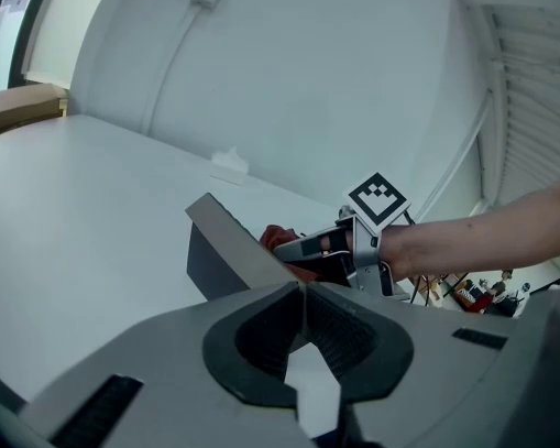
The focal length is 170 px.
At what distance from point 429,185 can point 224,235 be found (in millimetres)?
1623

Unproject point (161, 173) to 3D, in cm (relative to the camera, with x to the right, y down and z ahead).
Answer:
(-26.7, -10.5, 32.3)

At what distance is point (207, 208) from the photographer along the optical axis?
0.14 metres

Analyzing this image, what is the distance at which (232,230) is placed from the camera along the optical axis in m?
0.13

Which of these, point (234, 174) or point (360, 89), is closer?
point (234, 174)

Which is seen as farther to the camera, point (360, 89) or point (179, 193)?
point (360, 89)

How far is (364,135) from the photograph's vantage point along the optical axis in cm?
63.0

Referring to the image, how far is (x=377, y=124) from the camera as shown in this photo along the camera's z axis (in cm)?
60.6

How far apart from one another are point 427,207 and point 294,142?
1.46m

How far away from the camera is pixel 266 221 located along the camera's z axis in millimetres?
378

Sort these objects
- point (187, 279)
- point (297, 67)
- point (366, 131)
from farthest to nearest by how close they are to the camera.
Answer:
point (366, 131) → point (297, 67) → point (187, 279)

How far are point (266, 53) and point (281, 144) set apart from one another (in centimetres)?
32.2

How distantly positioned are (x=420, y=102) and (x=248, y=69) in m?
0.90

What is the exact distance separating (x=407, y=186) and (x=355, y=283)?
1154 mm

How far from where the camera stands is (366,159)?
2.341 feet

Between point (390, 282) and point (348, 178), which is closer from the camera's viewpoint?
point (390, 282)

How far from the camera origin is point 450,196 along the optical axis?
1502 millimetres

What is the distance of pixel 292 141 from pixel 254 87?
23.5cm

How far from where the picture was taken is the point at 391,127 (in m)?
0.62

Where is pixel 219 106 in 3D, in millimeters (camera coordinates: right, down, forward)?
(-207, -374, 451)

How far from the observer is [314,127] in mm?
562

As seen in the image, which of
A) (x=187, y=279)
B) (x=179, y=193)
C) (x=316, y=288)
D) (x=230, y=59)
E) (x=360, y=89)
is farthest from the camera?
(x=360, y=89)

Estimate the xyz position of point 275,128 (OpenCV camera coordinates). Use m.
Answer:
(-0.022, -0.342, 0.537)
